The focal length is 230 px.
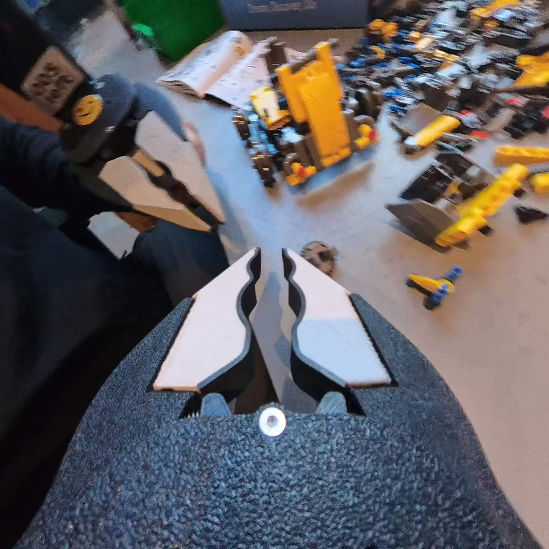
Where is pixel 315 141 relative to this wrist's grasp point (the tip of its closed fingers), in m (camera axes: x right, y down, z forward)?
(0.034, -0.097, 0.039)

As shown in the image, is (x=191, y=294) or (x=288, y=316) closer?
(x=288, y=316)

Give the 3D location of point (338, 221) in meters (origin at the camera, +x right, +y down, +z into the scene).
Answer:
(0.055, -0.045, 0.197)

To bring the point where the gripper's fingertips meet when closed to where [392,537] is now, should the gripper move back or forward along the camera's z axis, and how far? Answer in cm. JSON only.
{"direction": "back", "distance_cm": 11.5}

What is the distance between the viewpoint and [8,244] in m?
0.22

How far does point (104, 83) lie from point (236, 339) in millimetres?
234

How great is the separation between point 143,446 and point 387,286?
15.8cm

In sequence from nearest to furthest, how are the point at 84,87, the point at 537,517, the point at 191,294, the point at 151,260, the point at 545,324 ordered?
the point at 537,517, the point at 545,324, the point at 84,87, the point at 191,294, the point at 151,260

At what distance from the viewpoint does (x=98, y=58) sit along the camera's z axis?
3.55 meters

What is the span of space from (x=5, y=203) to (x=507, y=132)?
1.543 feet

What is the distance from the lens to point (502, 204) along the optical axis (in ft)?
0.53

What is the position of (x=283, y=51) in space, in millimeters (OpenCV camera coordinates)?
(9, -217, 225)

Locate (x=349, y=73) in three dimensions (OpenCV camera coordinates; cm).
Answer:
(8.9, -24.0, 27.5)

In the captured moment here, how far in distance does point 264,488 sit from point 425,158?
24.5 centimetres

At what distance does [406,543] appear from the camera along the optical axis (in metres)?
0.04

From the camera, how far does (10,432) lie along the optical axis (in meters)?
0.17

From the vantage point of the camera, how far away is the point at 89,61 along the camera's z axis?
3.62 m

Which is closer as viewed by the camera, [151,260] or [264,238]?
[264,238]

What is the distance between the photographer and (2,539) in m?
0.18

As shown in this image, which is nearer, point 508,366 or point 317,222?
point 508,366

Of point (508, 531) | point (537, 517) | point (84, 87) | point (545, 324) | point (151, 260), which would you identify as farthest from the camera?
point (151, 260)

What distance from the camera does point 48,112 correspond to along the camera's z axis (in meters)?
0.18

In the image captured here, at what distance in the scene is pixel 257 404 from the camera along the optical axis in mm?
184

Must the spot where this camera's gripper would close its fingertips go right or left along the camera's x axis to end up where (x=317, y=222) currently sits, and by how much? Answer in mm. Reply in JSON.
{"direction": "right", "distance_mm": 39}

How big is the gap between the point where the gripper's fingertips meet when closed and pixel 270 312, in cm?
5.2

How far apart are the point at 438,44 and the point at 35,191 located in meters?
0.52
